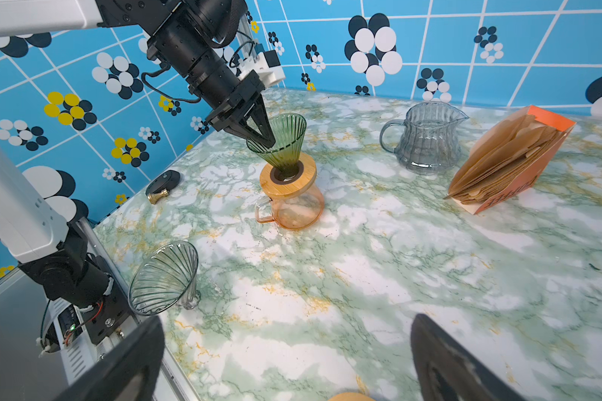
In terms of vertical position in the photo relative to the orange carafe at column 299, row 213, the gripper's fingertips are further down.
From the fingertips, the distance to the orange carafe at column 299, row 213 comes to 15 inches.
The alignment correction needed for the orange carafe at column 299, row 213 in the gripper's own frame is 1 inch right and 7 inches down.
